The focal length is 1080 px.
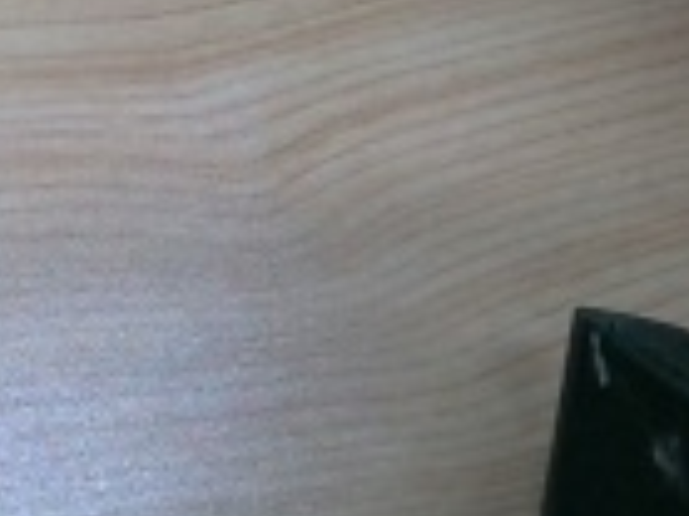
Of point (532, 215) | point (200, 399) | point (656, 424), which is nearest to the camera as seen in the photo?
point (656, 424)

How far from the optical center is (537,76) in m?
0.14

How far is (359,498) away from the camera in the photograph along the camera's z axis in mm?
109

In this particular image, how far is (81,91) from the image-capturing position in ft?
0.42

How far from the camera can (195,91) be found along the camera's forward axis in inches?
5.20

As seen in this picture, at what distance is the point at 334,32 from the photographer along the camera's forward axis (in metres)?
0.14

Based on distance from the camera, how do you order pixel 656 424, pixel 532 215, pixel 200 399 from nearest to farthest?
pixel 656 424
pixel 200 399
pixel 532 215

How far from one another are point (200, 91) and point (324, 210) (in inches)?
0.86

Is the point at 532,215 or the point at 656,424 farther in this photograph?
the point at 532,215

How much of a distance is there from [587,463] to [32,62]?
79 millimetres

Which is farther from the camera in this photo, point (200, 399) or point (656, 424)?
point (200, 399)

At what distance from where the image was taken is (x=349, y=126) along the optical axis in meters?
0.13

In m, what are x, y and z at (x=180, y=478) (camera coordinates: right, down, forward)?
(-0.016, 0.022, 0.106)

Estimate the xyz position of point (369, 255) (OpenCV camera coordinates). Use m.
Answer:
(0.002, 0.000, 0.125)

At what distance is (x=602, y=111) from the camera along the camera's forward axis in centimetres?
14.4

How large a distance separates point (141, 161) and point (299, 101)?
22 millimetres

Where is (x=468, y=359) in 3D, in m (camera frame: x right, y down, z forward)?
(0.012, 0.011, 0.121)

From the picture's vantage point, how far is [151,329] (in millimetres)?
114

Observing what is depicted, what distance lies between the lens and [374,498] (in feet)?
0.36

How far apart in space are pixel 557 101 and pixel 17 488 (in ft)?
0.27

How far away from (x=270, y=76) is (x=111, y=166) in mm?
24
